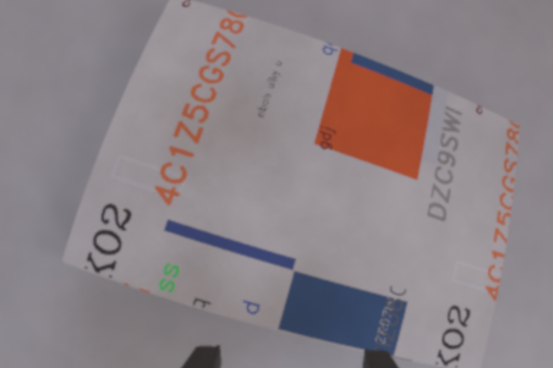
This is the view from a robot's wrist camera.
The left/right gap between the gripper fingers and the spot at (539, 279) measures 0.168 metres to the right.
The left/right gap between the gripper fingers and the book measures 0.004 metres to the right.
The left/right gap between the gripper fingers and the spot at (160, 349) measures 0.070 metres to the left.
